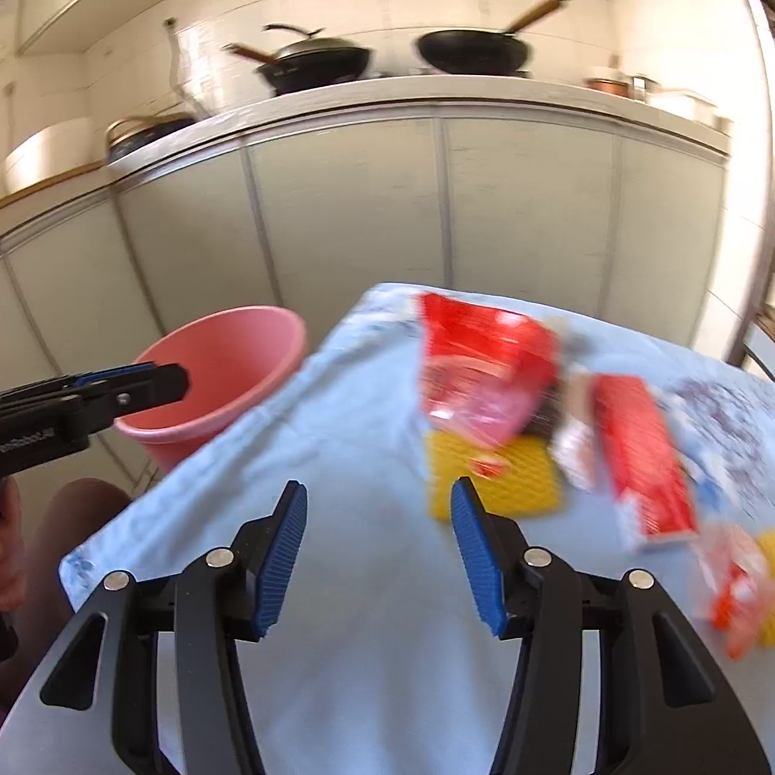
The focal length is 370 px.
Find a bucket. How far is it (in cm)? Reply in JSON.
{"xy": [235, 356], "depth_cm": 45.1}
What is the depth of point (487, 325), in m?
0.211
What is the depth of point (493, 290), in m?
0.785
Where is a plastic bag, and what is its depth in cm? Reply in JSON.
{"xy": [487, 372], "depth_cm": 20.4}
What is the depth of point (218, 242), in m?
0.738
